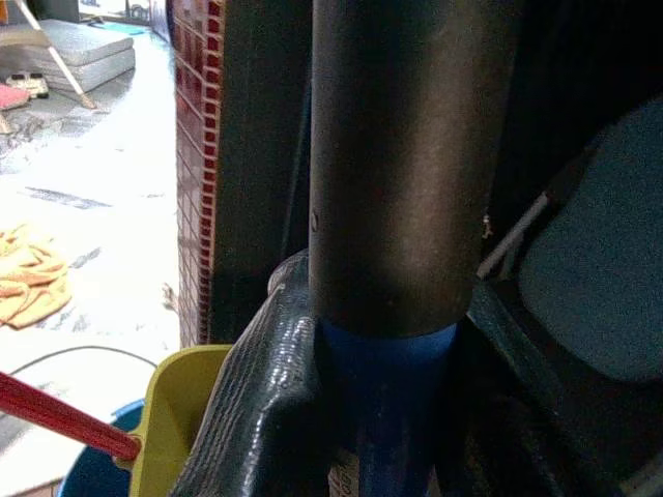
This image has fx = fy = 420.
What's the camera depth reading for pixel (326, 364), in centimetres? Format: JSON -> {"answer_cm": 6.4}
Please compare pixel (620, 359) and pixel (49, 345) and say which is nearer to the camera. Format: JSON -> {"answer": "pixel (620, 359)"}
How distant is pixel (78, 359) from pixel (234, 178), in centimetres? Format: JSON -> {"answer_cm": 70.3}
